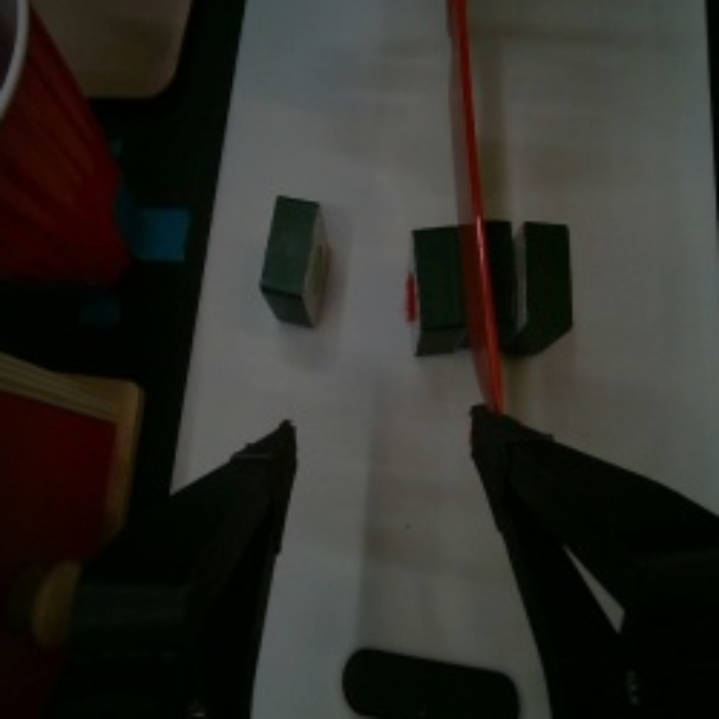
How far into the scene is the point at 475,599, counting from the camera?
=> 8.1 in
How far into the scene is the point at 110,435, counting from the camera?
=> 8.9 in
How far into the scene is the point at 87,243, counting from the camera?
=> 8.7 in
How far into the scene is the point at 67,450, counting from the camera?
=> 8.0 in
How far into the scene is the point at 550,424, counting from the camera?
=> 8.5 in
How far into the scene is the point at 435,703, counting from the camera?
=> 7.9 in
